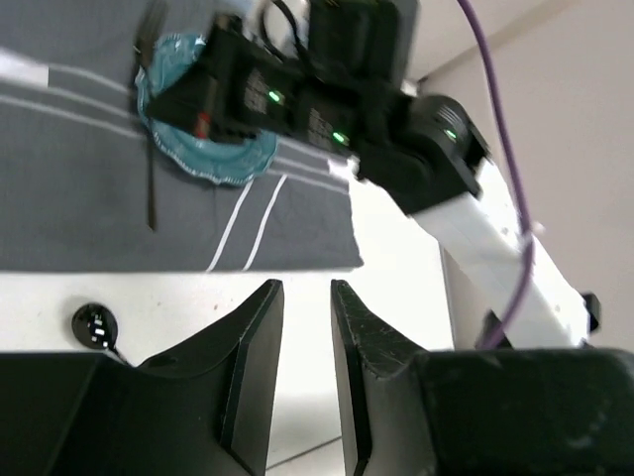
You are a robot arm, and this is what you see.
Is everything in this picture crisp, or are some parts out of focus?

Some parts are blurry

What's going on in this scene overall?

A robot arm reaches over a white table where a teal dish with a wavy rim sits on a dark cloth with pale stripes. A dark fork is near the dish, and a black utensil with a rounded end lies on the bare tabletop. Black gripper fingers fill the bottom of the view.

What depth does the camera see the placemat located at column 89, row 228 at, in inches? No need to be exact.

16 in

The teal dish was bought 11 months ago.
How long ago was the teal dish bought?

11 months ago

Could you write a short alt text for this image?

A wrist camera's view of a second robot arm reaching over a table set with a teal dish on a dark striped cloth.

